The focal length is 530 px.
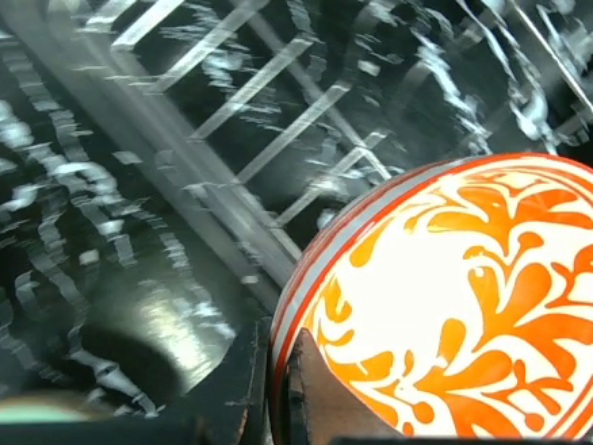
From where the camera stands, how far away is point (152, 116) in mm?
293

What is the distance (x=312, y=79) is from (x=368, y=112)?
37 mm

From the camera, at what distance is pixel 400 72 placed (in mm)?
306

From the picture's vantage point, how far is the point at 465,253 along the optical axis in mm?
167

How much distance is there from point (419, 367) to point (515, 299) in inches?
1.50

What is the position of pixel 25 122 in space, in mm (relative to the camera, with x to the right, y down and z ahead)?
(-147, -54, 286)

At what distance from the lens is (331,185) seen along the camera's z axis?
30.4 centimetres

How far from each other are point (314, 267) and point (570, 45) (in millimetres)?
275

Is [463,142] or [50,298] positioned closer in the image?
[50,298]

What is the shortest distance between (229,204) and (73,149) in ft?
0.294

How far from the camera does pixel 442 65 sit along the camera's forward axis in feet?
1.010

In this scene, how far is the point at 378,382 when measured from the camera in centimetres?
16.9

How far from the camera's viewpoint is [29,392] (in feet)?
0.951

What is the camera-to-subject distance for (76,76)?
0.945ft

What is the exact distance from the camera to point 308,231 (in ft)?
0.994

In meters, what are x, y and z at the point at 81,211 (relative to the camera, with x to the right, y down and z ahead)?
(-0.118, -0.006, 0.290)

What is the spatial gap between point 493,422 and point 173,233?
19.4 cm

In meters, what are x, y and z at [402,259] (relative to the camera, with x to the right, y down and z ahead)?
(0.033, 0.012, 0.165)

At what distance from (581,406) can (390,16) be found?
0.745 ft
